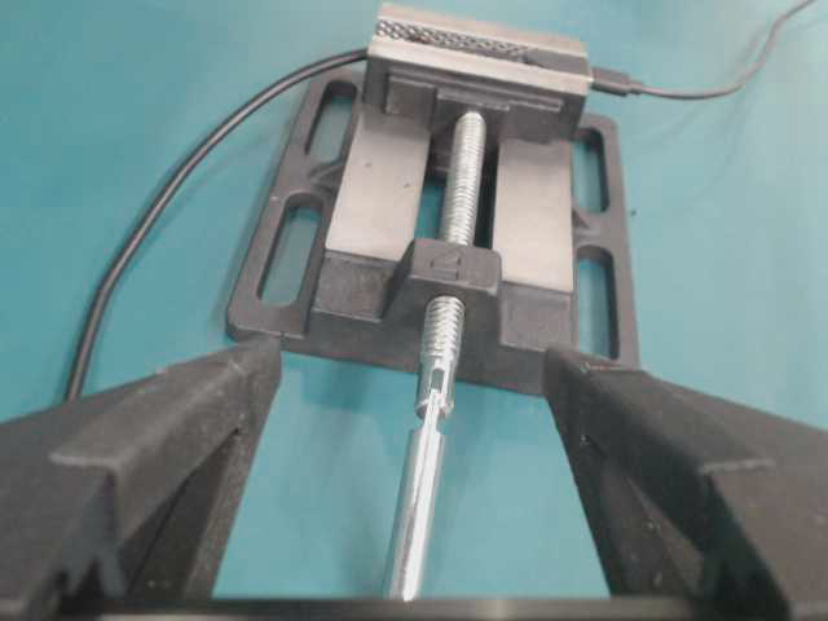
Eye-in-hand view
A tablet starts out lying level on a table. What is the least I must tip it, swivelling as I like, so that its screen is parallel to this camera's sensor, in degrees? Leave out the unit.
42
